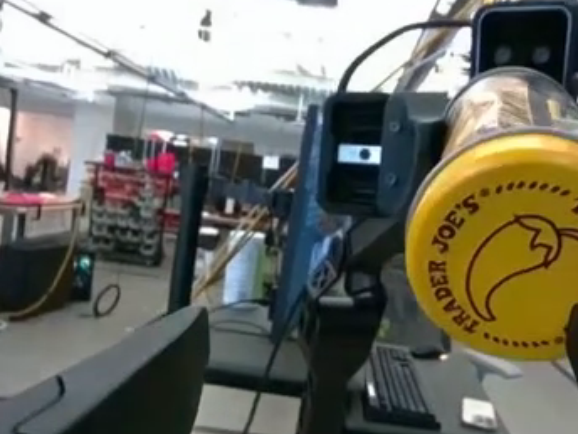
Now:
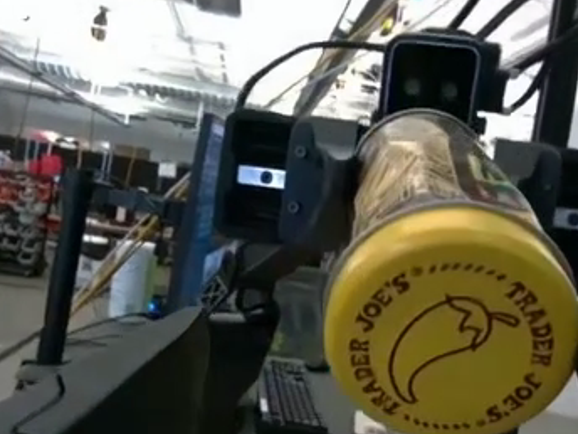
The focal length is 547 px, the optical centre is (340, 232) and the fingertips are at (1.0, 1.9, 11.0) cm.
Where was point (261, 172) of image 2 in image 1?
[359, 150]
